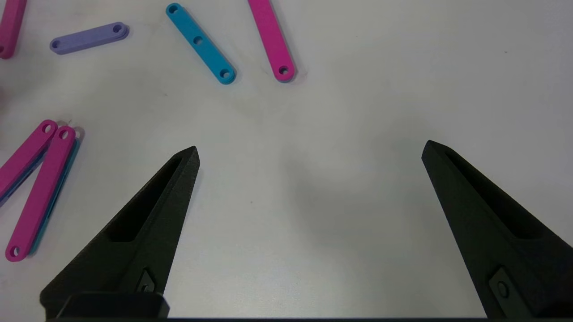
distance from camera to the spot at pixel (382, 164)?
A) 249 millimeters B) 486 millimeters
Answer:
A
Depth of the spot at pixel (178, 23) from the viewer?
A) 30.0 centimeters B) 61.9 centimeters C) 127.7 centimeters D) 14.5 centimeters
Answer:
A
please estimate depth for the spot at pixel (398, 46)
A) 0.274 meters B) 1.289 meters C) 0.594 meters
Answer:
A
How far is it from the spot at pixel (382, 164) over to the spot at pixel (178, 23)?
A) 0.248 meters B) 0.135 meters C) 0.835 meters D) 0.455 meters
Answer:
A
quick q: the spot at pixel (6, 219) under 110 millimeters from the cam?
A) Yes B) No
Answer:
B
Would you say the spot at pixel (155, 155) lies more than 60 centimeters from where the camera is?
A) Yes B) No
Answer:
B
